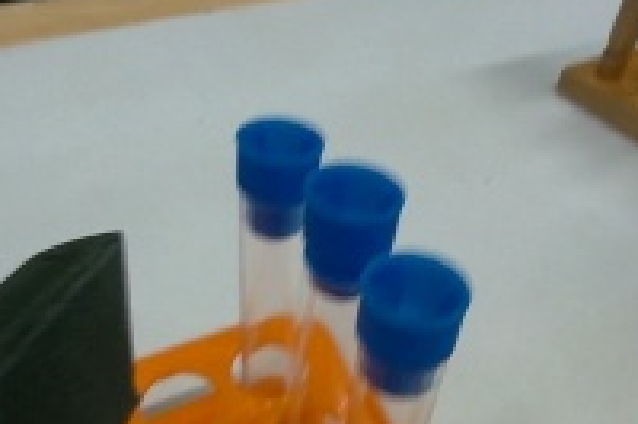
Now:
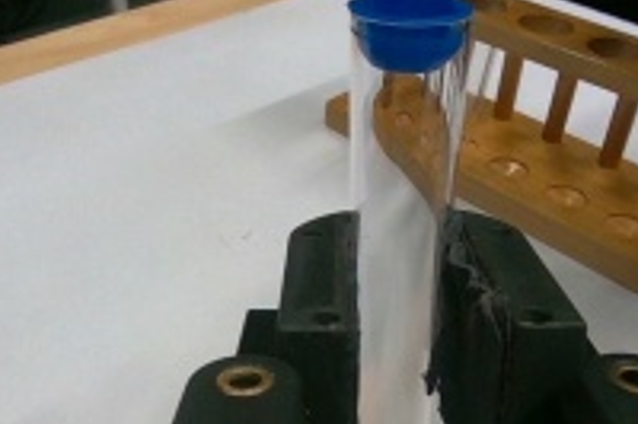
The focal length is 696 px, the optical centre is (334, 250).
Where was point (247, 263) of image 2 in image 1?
[490, 207]
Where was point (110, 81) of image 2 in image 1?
[345, 18]
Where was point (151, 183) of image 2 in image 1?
[393, 117]
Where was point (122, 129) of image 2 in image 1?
[361, 63]
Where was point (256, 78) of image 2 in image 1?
[485, 36]
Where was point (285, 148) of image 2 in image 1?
[518, 106]
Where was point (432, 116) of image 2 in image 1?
moved
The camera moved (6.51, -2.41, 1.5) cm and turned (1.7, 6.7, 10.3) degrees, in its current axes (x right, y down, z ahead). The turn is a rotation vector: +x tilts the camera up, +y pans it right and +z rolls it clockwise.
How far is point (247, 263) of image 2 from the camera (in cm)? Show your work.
Match in image 1: (490, 207)
Lens distortion: small
Corrected for the turn = (490, 207) rotated by (-1.7, -6.7, -10.3) degrees = (398, 209)
Disparity in x = 398 - 247 = 151 px
Pixels from centre = 398 - 334 = 64 px
Depth = (focal length · move right - pixels from centre · move ahead) / disparity = (696 · 6.51 - 64 · 1.5) / 151 = (4530.96 - 96) / 151 = 4434.96 / 151 = 29.4 cm
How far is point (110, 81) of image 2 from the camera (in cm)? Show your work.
Match in image 1: (345, 18)
Lens distortion: small
Corrected for the turn = (345, 18) rotated by (-1.7, -6.7, -10.3) degrees = (224, 48)
Disparity in x = 224 - 110 = 114 px
Pixels from centre = 224 - 334 = -110 px
Depth = (focal length · move right - pixels from centre · move ahead) / disparity = (696 · 6.51 - (-110) · 1.5) / 114 = (4530.96 - (-165)) / 114 = 4695.96 / 114 = 41.2 cm
